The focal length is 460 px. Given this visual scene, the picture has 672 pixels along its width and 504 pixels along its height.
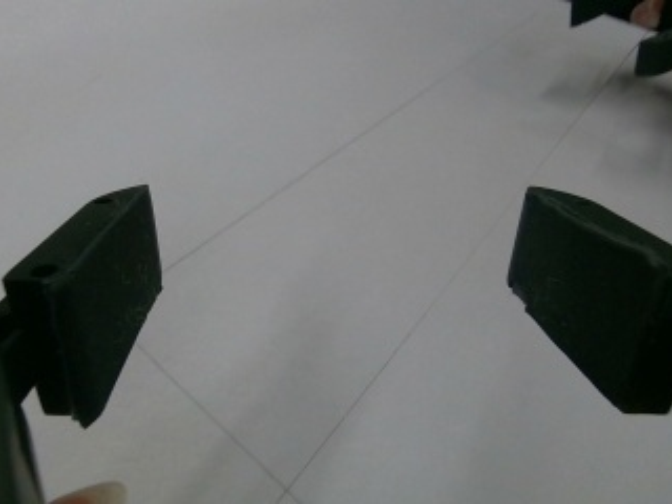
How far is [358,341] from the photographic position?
0.575 ft

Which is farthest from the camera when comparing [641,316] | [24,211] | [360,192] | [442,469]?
[360,192]

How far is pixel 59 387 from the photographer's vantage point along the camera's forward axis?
69mm

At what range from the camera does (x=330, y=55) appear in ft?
1.075

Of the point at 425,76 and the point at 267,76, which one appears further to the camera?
the point at 425,76

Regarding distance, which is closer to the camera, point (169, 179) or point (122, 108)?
point (169, 179)

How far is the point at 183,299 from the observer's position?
17.1 cm

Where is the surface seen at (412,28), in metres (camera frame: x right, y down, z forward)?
(0.065, -0.191, 0.391)

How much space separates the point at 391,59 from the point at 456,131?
0.089 m

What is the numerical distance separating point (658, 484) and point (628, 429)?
0.060 ft

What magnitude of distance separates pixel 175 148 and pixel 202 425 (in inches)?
5.66

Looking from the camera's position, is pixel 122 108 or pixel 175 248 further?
pixel 122 108

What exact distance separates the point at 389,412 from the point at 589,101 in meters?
0.316

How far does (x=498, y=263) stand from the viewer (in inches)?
8.69

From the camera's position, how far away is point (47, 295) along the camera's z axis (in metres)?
0.064

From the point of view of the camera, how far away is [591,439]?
0.169 meters

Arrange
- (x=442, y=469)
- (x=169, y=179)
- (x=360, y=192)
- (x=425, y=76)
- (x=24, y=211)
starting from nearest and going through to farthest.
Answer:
(x=442, y=469) → (x=24, y=211) → (x=169, y=179) → (x=360, y=192) → (x=425, y=76)

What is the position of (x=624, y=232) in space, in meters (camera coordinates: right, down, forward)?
(0.050, -0.003, 0.082)

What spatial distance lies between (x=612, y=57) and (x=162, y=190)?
0.428 m

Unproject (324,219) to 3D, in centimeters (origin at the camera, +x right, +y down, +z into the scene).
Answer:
(-0.6, -1.5, 21.5)

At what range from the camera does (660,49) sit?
0.900 ft

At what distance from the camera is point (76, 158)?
0.208 m

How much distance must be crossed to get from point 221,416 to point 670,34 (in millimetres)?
315
